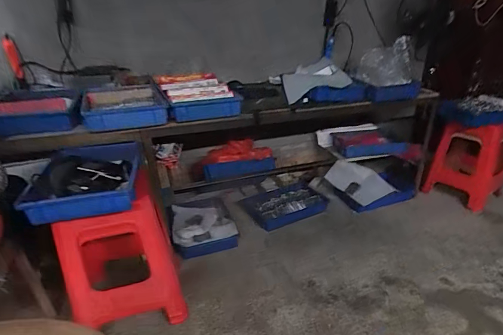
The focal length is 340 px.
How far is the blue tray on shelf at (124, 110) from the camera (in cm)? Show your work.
Edge pixels: (80, 111), (167, 104)
True size ≈ 32.4 cm
Apparent size = sqrt((167 - 80)^2 + (111 - 104)^2) = 87 px
Depth = focal length * true size / apparent size = 340 * 32.4 / 87 = 126.6 cm
